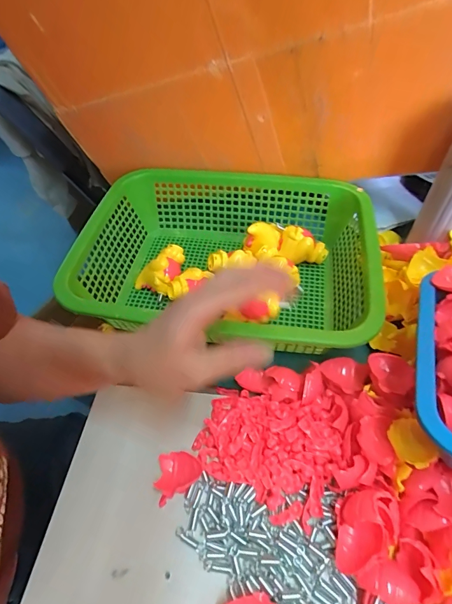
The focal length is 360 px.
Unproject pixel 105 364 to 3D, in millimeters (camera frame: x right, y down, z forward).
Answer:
(-92, 48, 275)

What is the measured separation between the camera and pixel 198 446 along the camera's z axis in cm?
36.1

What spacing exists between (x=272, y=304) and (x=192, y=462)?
176mm

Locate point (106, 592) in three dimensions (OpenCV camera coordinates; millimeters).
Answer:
(-98, 239, 293)

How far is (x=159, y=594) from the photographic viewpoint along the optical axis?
11.47 inches

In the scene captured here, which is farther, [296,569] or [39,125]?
[39,125]

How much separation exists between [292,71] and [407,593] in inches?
19.53

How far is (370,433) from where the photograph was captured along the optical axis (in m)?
0.312

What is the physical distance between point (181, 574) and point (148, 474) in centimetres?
9.0

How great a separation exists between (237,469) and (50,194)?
3.144 ft

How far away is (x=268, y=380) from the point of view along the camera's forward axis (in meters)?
0.380

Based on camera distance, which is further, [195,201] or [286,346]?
[195,201]

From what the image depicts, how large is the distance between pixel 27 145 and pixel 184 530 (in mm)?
923

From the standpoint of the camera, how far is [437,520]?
27.8 cm

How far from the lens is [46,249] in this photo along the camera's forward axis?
7.692 feet

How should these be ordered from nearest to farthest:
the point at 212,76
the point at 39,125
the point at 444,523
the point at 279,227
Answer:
the point at 444,523, the point at 212,76, the point at 279,227, the point at 39,125

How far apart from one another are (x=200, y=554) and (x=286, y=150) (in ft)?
1.570

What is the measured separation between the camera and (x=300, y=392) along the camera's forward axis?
370mm

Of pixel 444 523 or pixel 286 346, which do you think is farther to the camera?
pixel 286 346

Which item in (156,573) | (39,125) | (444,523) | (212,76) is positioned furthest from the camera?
(39,125)

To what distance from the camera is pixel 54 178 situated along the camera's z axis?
977 millimetres

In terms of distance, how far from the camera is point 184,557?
1.016 feet

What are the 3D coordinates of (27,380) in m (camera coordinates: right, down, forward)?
(-0.185, 0.073, 0.333)
